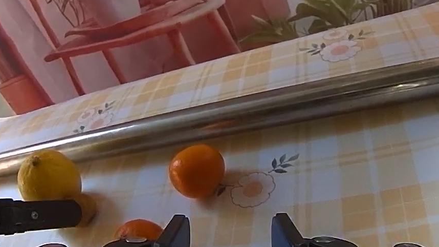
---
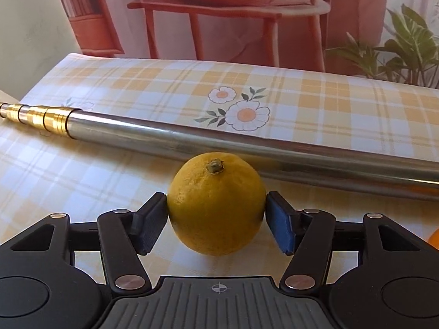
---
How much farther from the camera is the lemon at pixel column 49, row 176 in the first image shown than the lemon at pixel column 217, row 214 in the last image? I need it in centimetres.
16.2 cm.
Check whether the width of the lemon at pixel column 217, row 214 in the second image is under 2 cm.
Nope.
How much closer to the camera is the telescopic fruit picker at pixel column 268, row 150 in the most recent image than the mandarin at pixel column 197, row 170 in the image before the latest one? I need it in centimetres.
6.3 cm.
